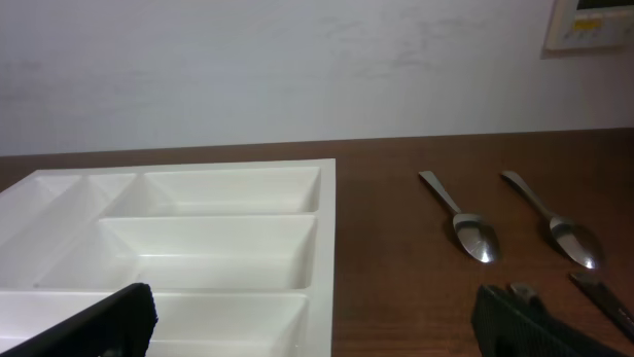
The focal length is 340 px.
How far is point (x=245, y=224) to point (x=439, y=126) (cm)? ~42.0 cm
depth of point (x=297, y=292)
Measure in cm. ~25.2 cm
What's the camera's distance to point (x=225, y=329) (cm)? ~26.6 cm
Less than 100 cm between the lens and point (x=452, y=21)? yes
